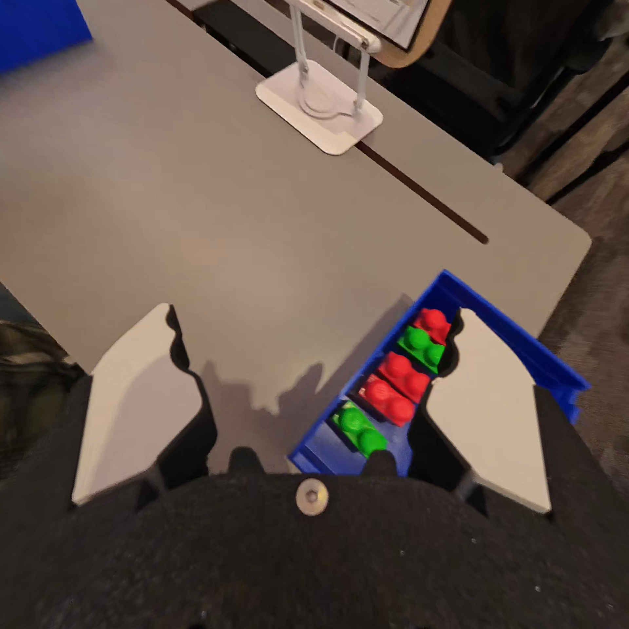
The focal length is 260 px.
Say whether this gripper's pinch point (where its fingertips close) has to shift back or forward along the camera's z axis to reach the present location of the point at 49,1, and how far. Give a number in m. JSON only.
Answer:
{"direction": "forward", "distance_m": 0.305}

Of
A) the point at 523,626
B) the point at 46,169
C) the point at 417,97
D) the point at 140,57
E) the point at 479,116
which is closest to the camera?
the point at 523,626

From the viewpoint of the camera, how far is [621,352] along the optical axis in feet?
4.20

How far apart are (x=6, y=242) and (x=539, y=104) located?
1.47 meters

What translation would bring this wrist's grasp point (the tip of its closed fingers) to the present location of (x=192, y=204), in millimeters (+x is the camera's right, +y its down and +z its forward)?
(-203, -174, 295)

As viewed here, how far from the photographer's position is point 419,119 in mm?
554

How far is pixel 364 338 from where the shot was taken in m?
0.40

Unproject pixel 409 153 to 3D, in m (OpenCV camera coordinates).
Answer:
(0.189, -0.319, 0.523)

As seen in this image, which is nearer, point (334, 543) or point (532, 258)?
point (334, 543)

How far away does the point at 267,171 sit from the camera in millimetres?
475

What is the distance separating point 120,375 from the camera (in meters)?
0.08

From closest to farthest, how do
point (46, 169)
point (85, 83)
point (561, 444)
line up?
1. point (561, 444)
2. point (46, 169)
3. point (85, 83)

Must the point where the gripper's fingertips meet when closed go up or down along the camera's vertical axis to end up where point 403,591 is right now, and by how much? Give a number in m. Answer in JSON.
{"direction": "down", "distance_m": 0.050}

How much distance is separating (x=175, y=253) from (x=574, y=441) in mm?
463

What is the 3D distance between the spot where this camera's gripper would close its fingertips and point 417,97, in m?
1.27

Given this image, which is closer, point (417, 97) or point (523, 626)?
point (523, 626)

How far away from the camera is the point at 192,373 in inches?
3.17

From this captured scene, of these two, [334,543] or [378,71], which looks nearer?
[334,543]

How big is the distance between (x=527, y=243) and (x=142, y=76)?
796 millimetres

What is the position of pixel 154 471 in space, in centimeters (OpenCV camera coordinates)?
(-3.4, 3.4, 5.6)

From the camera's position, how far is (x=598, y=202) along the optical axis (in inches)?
61.54

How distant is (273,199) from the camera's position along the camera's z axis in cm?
45.9

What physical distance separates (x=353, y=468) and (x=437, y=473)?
325mm

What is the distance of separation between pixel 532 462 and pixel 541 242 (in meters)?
0.60

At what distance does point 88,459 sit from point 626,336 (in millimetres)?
2030

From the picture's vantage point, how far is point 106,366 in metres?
0.08

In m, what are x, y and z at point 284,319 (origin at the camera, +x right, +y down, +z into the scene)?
(-0.046, 0.007, 0.399)
